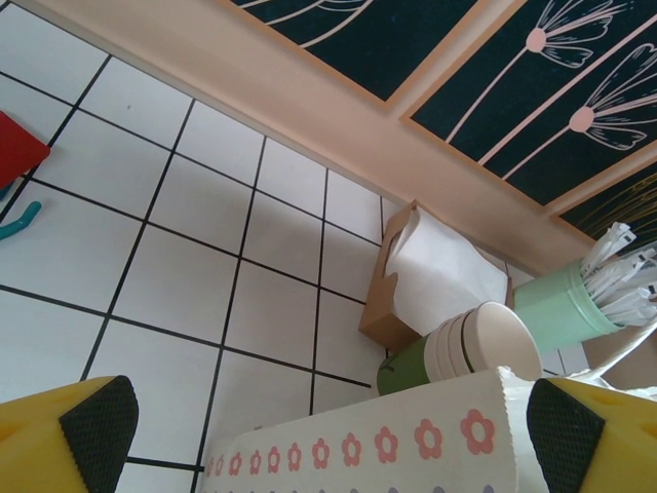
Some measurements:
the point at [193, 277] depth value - 39 cm
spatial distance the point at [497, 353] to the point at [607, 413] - 29 cm
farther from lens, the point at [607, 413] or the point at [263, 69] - The point at [263, 69]
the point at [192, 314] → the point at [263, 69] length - 32 cm
